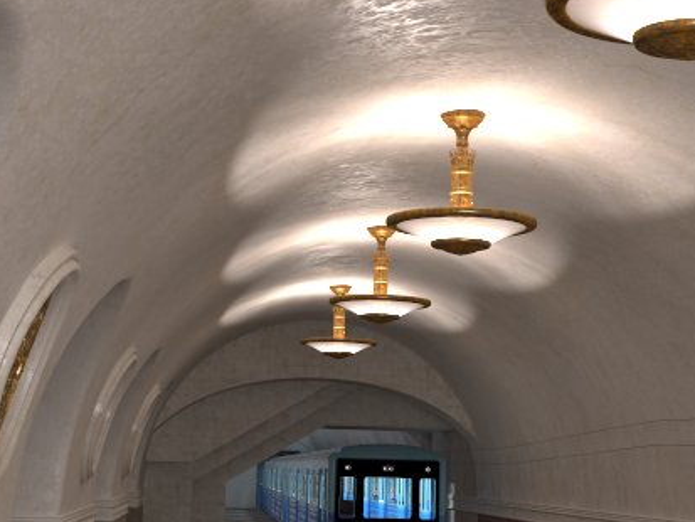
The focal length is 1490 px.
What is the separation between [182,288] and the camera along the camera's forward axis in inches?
524

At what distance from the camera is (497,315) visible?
58.0 ft

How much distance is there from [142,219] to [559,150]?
134 inches

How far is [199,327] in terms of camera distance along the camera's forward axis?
711 inches

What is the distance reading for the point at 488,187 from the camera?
12.3 meters

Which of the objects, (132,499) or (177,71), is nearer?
(177,71)

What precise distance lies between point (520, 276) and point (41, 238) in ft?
30.8

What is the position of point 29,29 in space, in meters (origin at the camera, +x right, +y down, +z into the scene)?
(-0.93, -0.68, 4.39)

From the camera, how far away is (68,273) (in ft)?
22.7

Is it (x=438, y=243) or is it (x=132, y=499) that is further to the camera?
(x=132, y=499)

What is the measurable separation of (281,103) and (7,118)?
3710 millimetres

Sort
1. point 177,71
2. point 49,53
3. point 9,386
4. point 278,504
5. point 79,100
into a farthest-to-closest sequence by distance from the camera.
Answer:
point 278,504 > point 9,386 > point 177,71 > point 79,100 > point 49,53

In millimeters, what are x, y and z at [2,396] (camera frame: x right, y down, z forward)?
(-1633, 641, 7075)

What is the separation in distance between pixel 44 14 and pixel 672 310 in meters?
8.95

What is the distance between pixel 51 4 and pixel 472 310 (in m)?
14.2

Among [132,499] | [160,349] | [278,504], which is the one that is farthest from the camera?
[278,504]

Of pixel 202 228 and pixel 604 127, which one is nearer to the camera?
pixel 604 127

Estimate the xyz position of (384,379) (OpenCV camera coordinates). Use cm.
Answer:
(60, 192, 2420)

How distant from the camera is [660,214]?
11.0 metres

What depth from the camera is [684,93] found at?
8659 millimetres

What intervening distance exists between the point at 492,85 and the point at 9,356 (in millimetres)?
3934

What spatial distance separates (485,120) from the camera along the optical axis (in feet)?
33.4

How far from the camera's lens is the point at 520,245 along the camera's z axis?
46.1 ft
